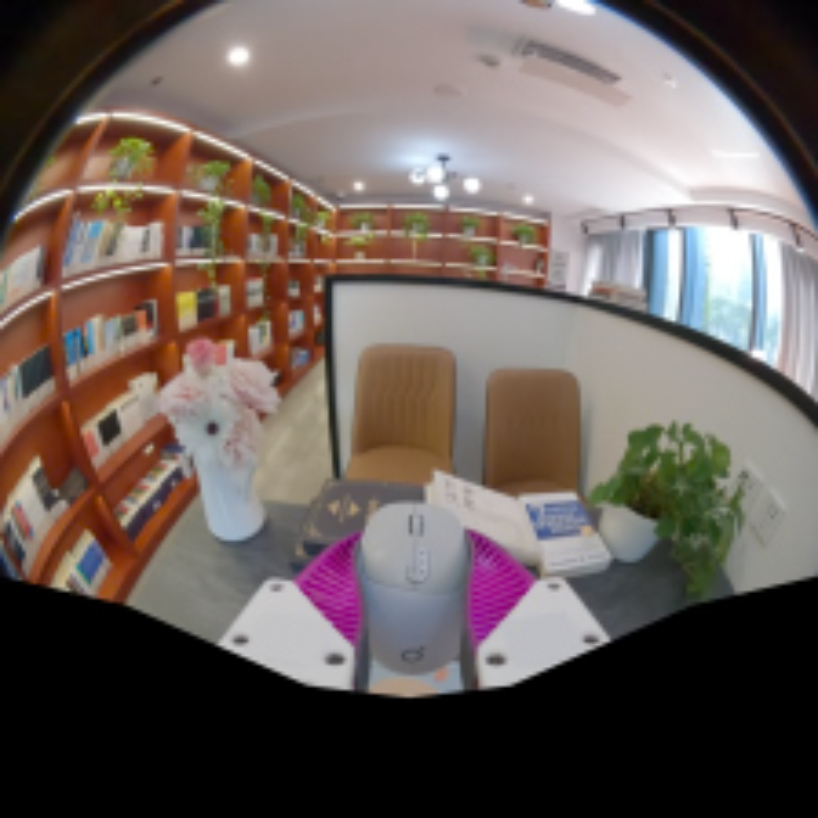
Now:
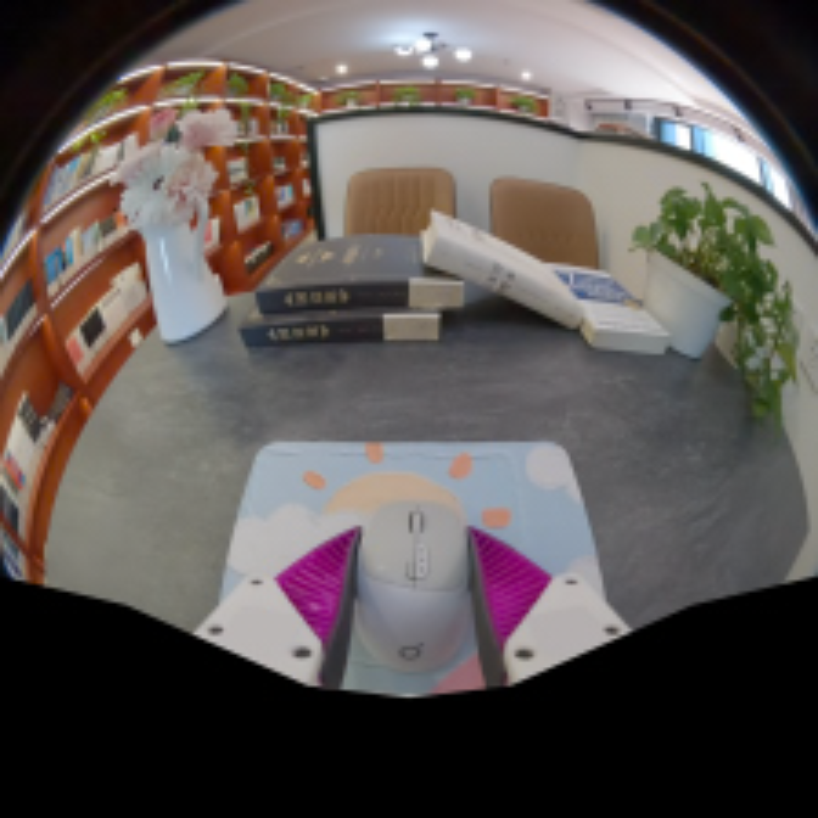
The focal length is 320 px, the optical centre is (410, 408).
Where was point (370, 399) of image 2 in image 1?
hidden
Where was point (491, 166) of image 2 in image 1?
[489, 340]
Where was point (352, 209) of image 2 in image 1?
[362, 385]
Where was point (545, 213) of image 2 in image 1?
[535, 401]
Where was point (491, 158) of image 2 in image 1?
[490, 333]
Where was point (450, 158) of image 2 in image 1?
[453, 334]
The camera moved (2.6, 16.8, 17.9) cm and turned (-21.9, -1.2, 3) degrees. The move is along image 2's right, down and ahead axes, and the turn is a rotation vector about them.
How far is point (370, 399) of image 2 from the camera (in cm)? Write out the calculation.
Same point in image 1: hidden, so can't triangulate
Estimated depth ≈ 28.6 cm
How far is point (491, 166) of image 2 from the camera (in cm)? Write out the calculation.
Same point in image 1: (489, 340)
Lens distortion: too large to triangulate
Estimated depth ≈ 97.6 cm
